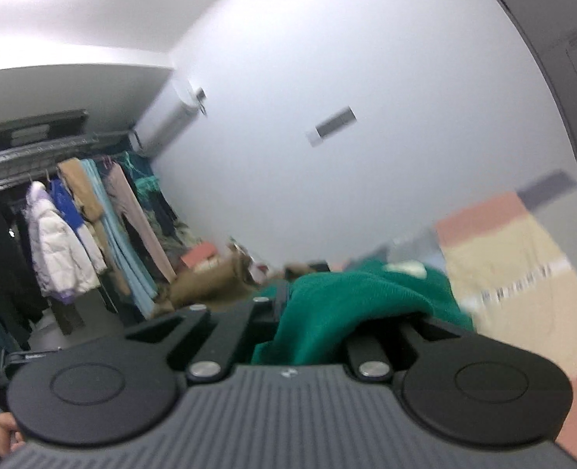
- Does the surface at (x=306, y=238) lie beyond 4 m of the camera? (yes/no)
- no
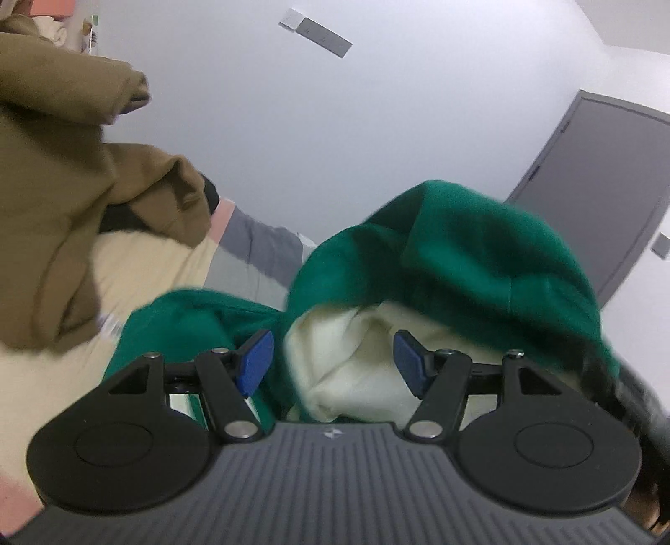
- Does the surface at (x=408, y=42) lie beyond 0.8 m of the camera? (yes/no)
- yes
